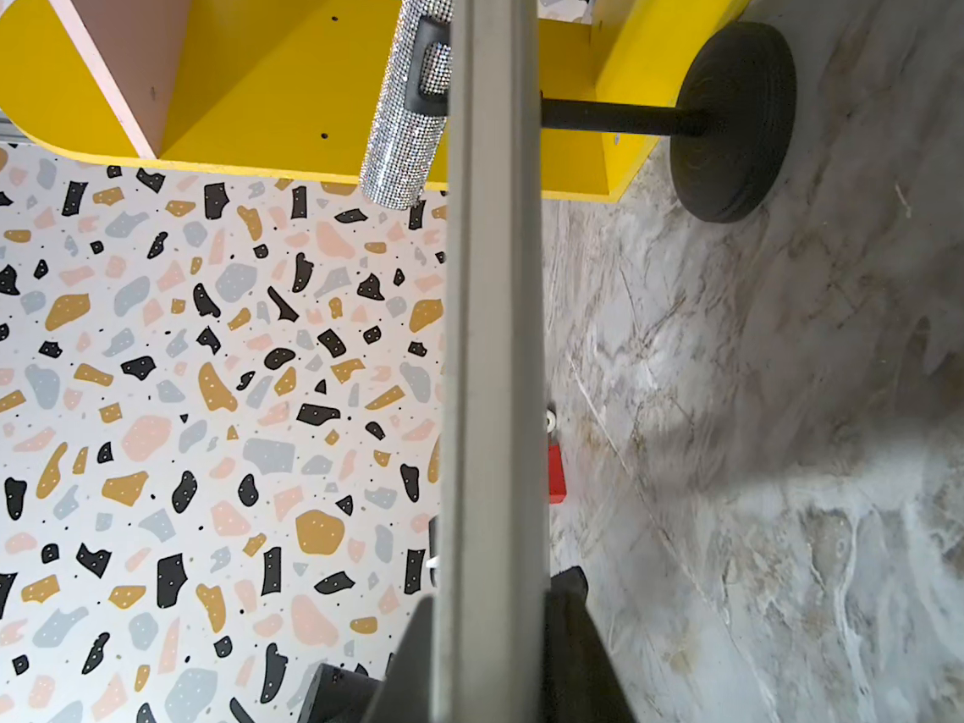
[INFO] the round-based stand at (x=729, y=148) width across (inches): 2.7
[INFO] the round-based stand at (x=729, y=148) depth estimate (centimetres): 33.3
